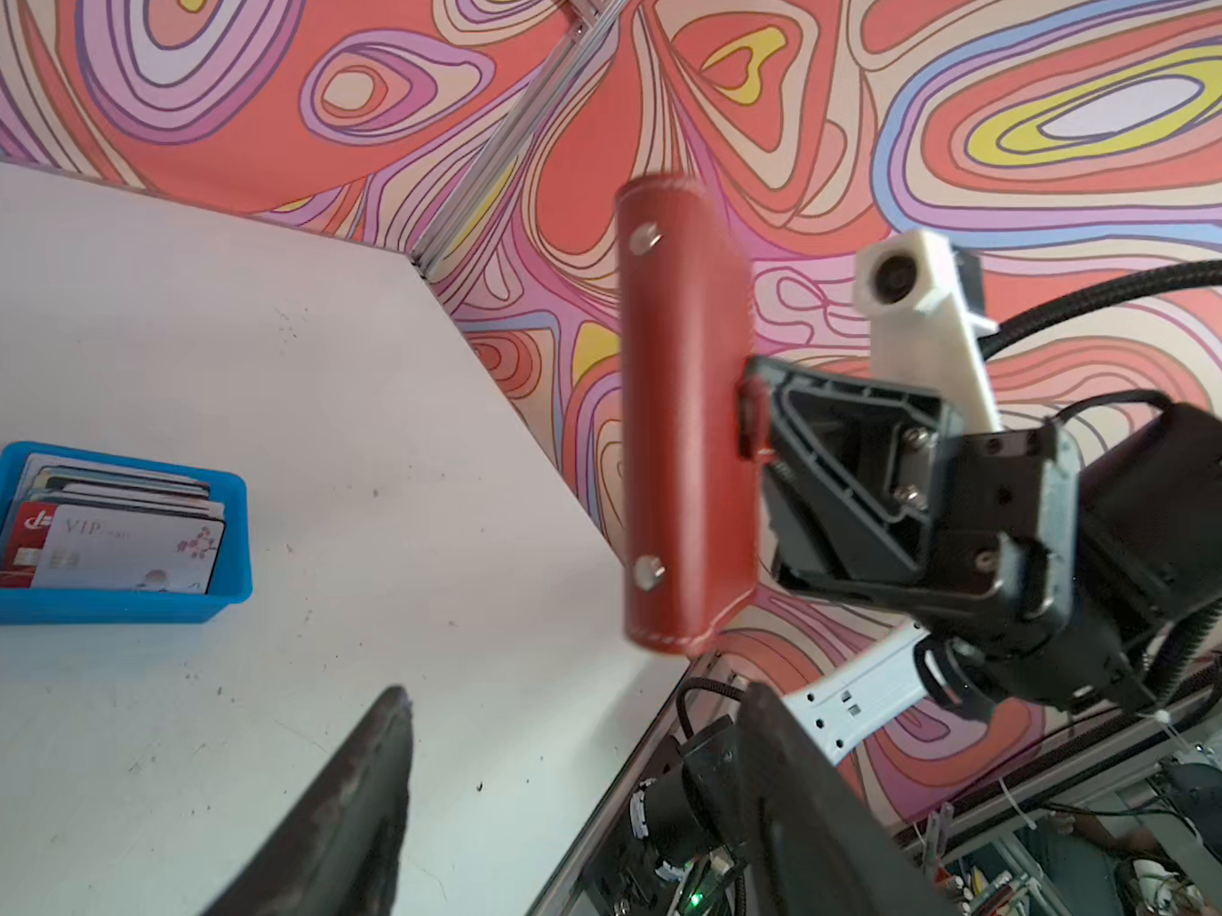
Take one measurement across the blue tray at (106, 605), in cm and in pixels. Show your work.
Actual size ≈ 9.5 cm
Edge pixels: (111, 455), (111, 623)
Apparent size = 623 − 455 = 168 px
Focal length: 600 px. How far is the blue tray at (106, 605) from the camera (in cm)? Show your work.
Distance = focal length × actual size ÷ apparent size = 600 × 9.5 ÷ 168 = 33.9 cm
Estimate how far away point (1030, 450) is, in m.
0.20
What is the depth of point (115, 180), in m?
0.63
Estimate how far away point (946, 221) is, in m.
0.68
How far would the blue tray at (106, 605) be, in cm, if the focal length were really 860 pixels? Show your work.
Distance = focal length × actual size ÷ apparent size = 860 × 9.5 ÷ 168 = 48.6 cm
